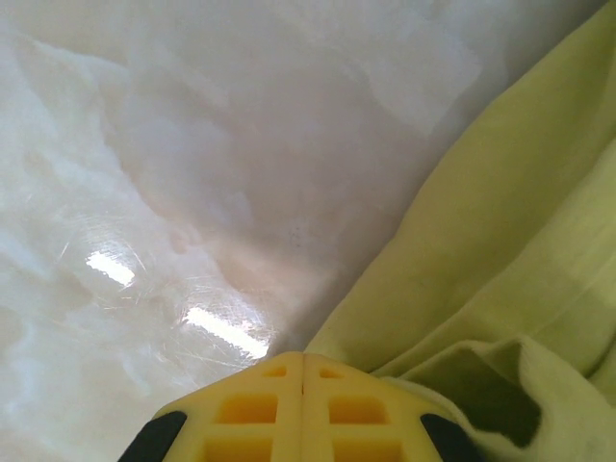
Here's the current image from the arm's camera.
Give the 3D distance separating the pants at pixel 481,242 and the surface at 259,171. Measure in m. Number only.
0.07
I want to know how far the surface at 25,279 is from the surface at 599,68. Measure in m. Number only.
0.18
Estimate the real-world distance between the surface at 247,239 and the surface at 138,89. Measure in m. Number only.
0.05
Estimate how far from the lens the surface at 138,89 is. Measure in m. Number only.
0.10
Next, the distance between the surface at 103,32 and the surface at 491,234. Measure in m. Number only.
0.12
